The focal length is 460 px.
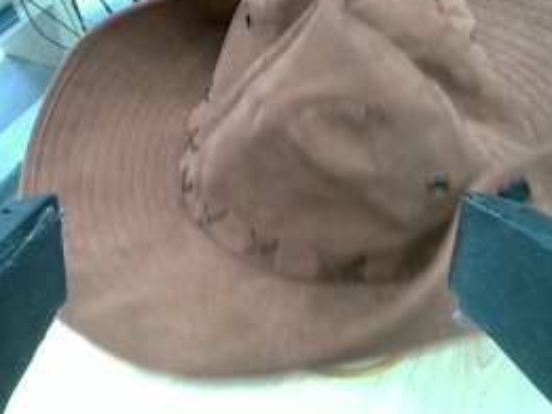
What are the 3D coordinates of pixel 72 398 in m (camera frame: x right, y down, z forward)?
(-0.182, 0.172, 0.394)

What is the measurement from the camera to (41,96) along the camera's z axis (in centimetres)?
164.3

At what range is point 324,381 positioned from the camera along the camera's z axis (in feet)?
1.281

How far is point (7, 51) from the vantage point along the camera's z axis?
1786mm

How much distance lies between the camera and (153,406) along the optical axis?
38.6cm

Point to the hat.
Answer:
(330, 146)

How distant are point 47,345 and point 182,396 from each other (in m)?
0.149

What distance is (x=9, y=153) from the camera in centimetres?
148.1

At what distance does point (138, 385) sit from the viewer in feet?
1.303

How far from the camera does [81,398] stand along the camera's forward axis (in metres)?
0.394

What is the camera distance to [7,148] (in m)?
1.491

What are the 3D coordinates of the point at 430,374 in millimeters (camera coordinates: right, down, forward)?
(119, 132, 388)
